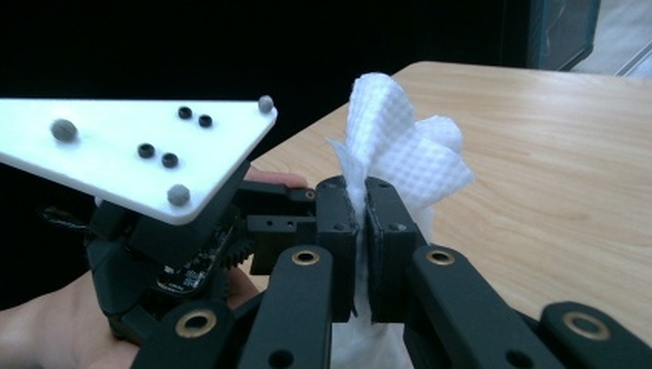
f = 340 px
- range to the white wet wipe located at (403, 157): 4.7 inches
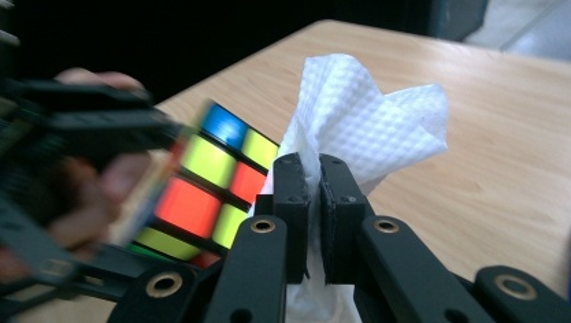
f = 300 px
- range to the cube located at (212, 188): 5.1 inches
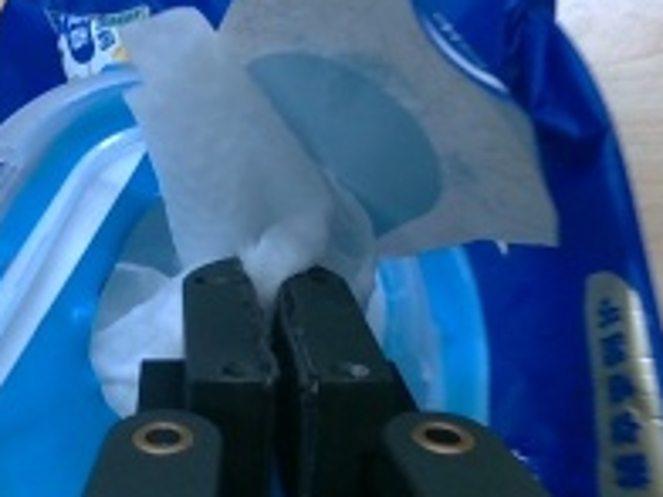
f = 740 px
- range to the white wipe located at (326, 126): 3.8 inches
